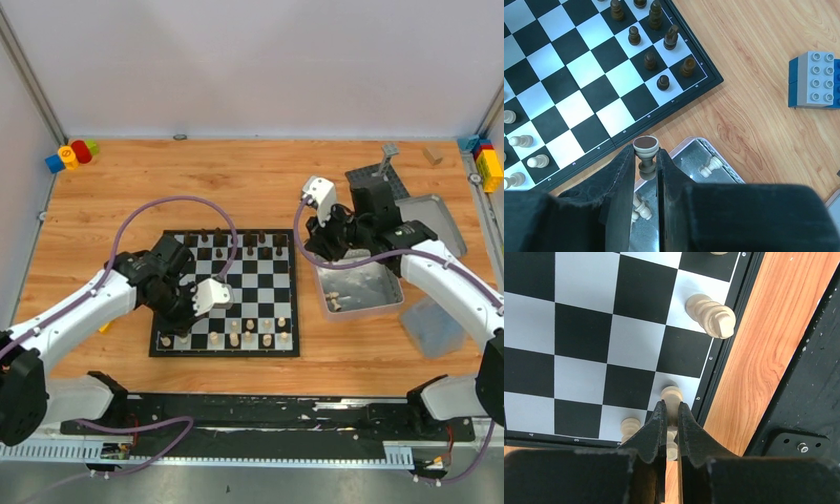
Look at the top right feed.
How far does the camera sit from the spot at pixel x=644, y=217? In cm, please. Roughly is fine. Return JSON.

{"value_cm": 27}

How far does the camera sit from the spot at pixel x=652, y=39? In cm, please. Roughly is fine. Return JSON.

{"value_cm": 28}

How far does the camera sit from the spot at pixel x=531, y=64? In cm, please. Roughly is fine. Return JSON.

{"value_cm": 27}

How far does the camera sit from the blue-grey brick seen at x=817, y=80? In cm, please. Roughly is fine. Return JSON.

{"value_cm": 28}

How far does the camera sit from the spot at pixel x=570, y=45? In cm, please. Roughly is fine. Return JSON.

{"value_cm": 27}

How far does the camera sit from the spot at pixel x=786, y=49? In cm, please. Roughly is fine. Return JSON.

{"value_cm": 32}

